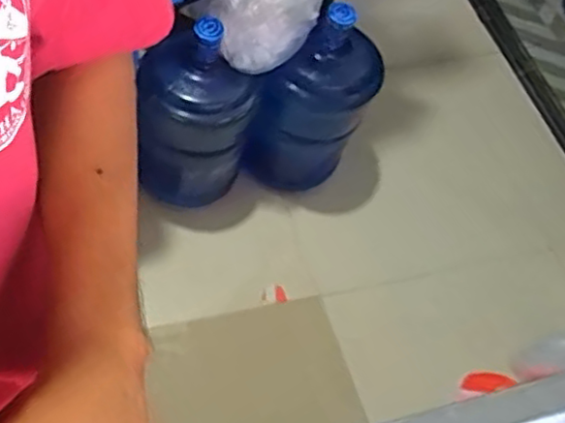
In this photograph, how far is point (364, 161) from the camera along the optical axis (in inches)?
67.12

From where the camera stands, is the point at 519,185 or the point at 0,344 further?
the point at 519,185

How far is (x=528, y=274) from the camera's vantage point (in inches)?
63.38

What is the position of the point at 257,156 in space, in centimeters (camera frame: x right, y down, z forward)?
(-6.0, -12.3, 145.4)

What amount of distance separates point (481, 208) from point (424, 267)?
8.63 inches

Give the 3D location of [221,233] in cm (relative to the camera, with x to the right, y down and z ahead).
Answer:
(-14.4, 5.1, 150.5)

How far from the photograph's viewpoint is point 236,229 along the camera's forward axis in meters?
1.522

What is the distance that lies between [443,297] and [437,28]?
2.524 ft

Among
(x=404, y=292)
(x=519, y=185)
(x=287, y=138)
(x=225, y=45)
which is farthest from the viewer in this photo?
(x=519, y=185)

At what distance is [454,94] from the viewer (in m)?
1.795

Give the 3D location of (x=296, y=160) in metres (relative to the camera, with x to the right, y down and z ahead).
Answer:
(0.024, -0.113, 1.441)

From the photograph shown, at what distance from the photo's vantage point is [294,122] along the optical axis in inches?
53.87

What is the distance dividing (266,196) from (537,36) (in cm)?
99.4

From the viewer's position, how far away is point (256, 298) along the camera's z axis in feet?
4.735

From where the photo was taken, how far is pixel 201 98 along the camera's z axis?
1.224 meters

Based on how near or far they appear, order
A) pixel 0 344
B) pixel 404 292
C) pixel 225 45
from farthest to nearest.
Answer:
pixel 404 292, pixel 225 45, pixel 0 344

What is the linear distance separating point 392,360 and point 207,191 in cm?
50.2

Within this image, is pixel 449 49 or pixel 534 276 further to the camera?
pixel 449 49

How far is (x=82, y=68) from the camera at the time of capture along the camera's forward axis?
35.6 cm

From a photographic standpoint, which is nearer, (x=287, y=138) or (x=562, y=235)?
(x=287, y=138)

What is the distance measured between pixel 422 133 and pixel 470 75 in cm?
23.0

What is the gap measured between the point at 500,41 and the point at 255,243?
3.096 feet

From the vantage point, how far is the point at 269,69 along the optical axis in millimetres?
1262
